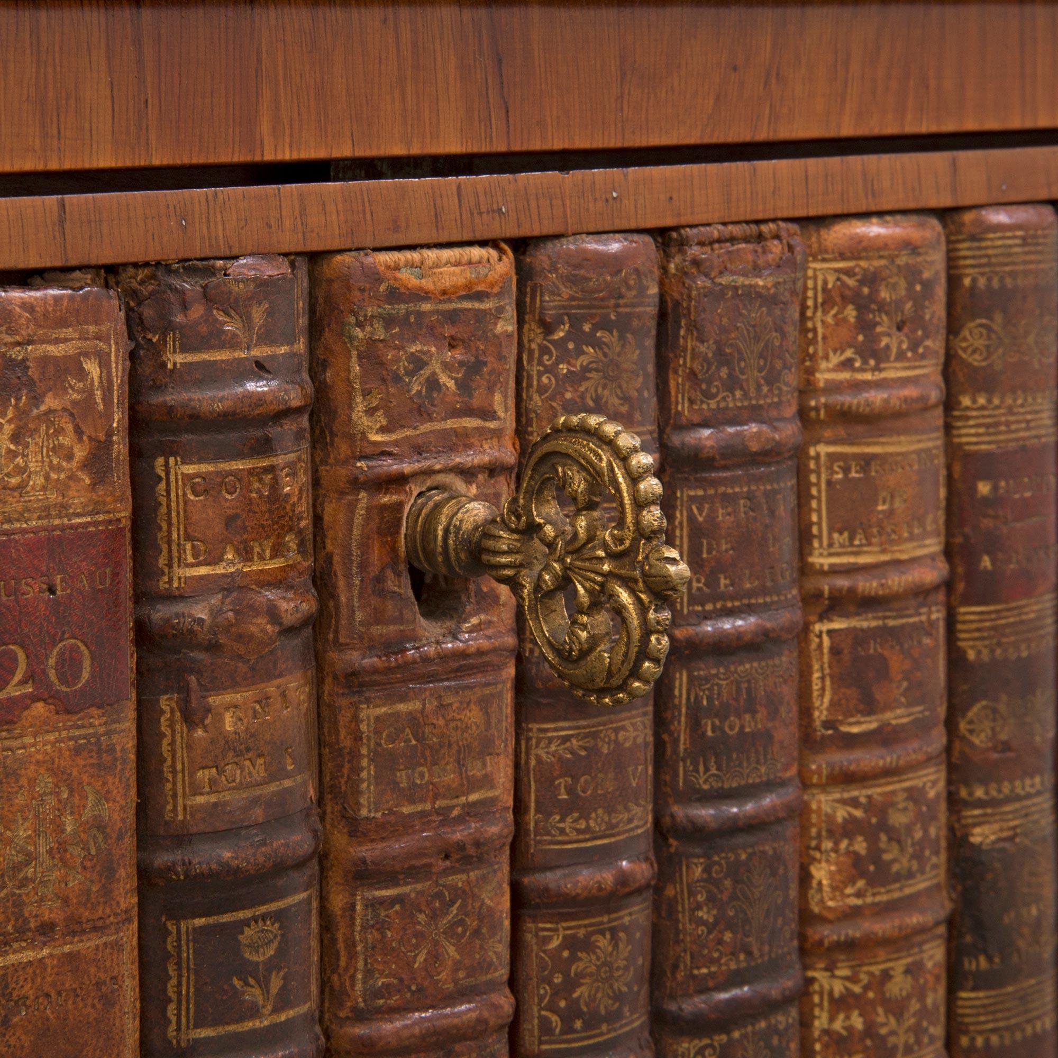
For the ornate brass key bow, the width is 32 millimetres.
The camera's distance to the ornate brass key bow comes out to 387 millimetres.
